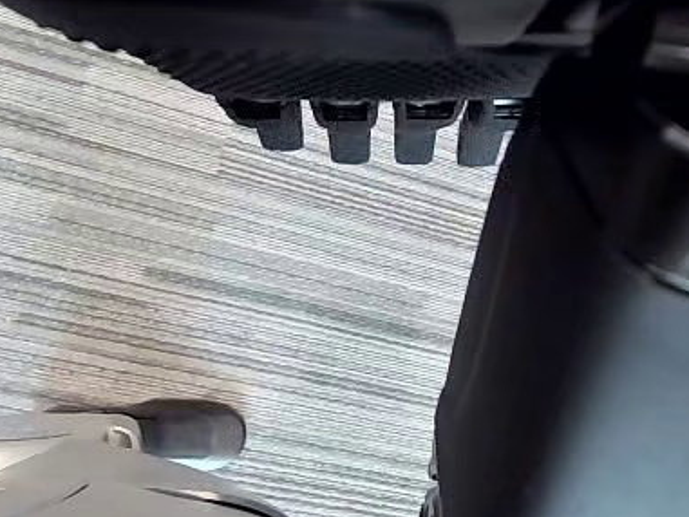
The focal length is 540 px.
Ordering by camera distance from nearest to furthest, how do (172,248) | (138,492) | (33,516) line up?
(33,516) < (138,492) < (172,248)

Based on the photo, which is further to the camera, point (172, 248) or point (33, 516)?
point (172, 248)

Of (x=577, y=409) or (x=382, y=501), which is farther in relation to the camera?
(x=382, y=501)

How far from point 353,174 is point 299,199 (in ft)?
0.217

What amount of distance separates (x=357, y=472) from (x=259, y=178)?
0.318m

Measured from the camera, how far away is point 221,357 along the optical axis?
0.549 m

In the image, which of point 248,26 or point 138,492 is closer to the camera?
point 248,26

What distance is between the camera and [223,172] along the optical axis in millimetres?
563

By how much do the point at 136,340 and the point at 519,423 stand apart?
1.766ft

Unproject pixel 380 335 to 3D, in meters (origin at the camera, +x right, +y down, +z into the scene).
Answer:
(0.039, 0.081, 0.577)

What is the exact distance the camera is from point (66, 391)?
524mm

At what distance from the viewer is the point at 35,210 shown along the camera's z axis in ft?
1.737

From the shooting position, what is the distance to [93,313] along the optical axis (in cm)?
53.2

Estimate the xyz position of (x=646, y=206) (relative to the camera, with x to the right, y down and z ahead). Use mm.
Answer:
(21, -3, 35)

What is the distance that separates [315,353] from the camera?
0.565 meters

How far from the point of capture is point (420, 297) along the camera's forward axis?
1.927ft

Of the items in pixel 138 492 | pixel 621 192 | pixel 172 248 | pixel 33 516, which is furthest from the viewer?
pixel 172 248

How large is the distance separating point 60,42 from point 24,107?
75mm

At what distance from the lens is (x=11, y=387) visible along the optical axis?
0.518 meters

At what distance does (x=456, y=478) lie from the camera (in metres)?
0.054

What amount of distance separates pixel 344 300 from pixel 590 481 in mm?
533

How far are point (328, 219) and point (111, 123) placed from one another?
9.21 inches

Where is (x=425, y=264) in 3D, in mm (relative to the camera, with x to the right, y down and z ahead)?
(90, 7, 592)
